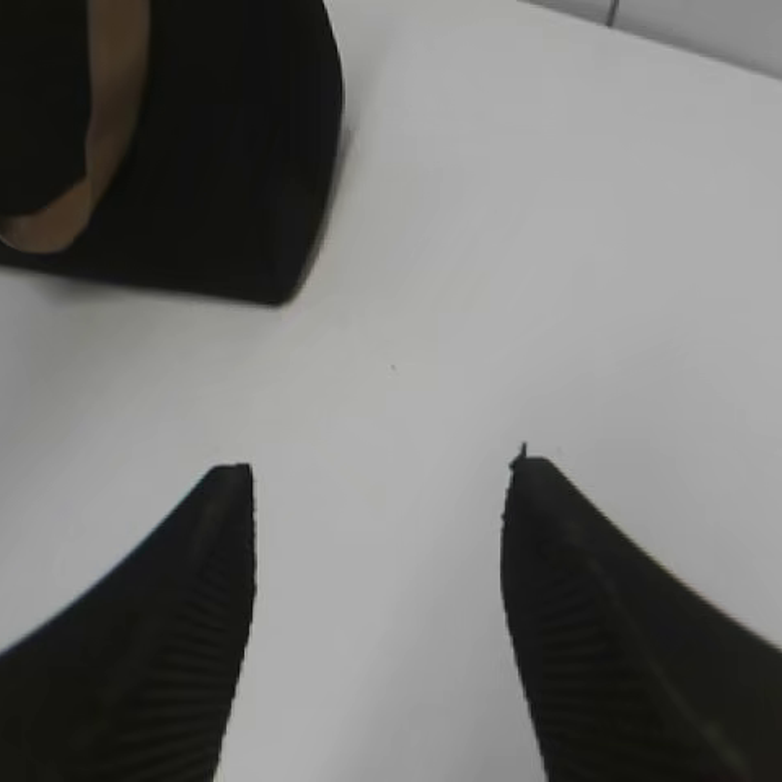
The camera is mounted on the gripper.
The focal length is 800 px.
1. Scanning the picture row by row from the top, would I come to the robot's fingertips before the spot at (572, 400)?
No.
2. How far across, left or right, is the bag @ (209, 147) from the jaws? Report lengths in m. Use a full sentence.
With respect to the gripper tips, the lateral displacement of the bag @ (209, 147) is 0.081 m to the left.
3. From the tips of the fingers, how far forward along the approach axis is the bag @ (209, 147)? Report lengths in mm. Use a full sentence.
For the fingertips to be even with the bag @ (209, 147), the arm must advance 314 mm.
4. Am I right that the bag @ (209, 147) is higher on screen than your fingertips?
Yes.
